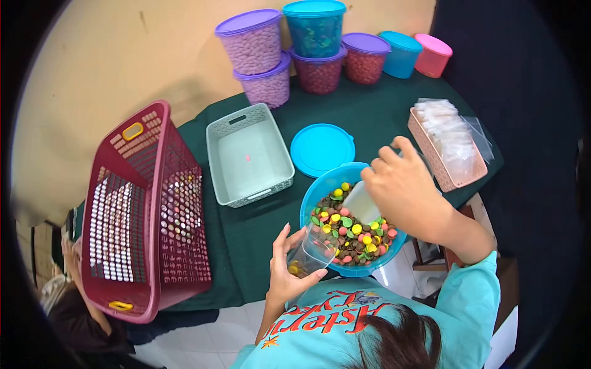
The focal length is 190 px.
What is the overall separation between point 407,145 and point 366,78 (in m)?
0.589

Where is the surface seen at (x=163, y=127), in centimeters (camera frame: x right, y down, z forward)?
(-32.5, -12.2, 35.0)

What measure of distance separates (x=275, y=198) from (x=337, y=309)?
373 mm

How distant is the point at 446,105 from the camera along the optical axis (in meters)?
0.497

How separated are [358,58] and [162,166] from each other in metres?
0.764

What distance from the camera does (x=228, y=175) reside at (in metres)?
0.585

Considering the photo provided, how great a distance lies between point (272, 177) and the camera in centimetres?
57.2

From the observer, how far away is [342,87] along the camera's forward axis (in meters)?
0.654

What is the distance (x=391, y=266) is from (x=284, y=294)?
3.791ft

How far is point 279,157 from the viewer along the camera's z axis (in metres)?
0.597

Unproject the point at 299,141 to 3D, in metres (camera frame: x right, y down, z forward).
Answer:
(-0.002, -0.118, 0.598)

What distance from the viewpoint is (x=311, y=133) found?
59.7 cm

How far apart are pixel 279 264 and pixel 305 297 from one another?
0.397 feet

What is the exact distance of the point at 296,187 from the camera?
567 mm

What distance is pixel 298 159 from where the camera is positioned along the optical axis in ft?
1.925

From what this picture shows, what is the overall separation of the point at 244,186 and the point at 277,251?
337mm

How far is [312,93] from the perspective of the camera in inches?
26.20

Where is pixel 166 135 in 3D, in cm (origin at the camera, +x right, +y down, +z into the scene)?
(-31.1, -9.9, 35.0)
